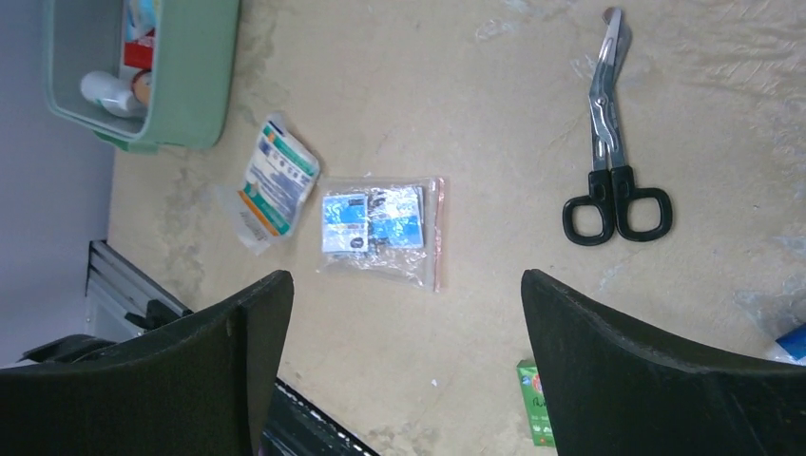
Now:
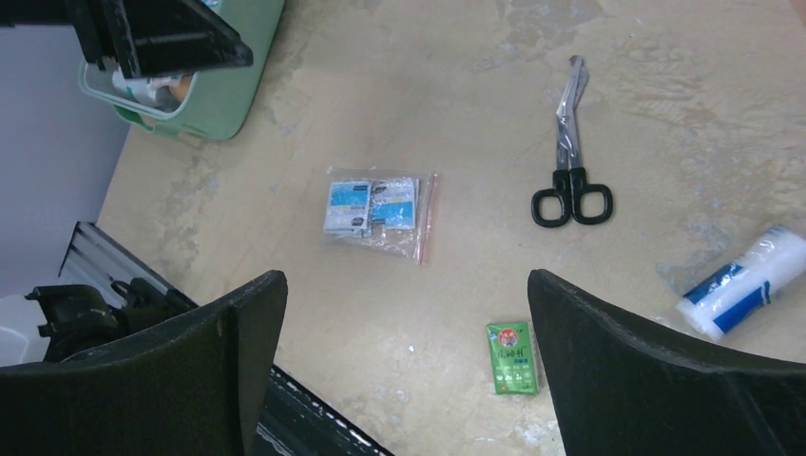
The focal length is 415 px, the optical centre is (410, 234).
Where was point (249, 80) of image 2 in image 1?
[218, 75]
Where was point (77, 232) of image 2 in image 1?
[92, 251]
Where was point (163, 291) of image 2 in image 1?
[179, 312]
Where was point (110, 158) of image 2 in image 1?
[106, 171]
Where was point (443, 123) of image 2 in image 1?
[444, 113]
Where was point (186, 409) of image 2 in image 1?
on the gripper
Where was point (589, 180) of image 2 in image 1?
[638, 183]
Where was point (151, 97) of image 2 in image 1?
[122, 108]
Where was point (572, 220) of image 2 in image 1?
[617, 236]
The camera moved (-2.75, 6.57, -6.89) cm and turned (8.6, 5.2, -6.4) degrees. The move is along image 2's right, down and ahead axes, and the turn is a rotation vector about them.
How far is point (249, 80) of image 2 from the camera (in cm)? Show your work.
Same point in image 1: (218, 75)
Lens distortion: small
With the camera's turn undone = (218, 75) rotated by (-8.6, -5.2, 6.4) degrees = (197, 116)
Shift in x = 197 - 249 = -52 px
Pixels from centre = 197 - 410 = -213 px
Depth = (focal length × move right - pixels from centre × move ahead) / shift = (415 × (-2.75) - (-213) × (-6.89)) / (-52) = (-1141.25 - 1467.57) / (-52) = -2608.82 / (-52) = 50.2 cm
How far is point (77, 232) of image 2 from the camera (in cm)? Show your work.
Same point in image 1: (92, 251)
Lens distortion: small
With the camera's turn undone = (92, 251) rotated by (-8.6, -5.2, 6.4) degrees = (20, 277)
Shift in x = 20 - 77 = -57 px
Pixels from centre = 20 - 410 = -390 px
Depth = (focal length × move right - pixels from centre × move ahead) / shift = (415 × (-2.75) - (-390) × (-6.89)) / (-57) = (-1141.25 - 2687.1) / (-57) = -3828.35 / (-57) = 67.2 cm
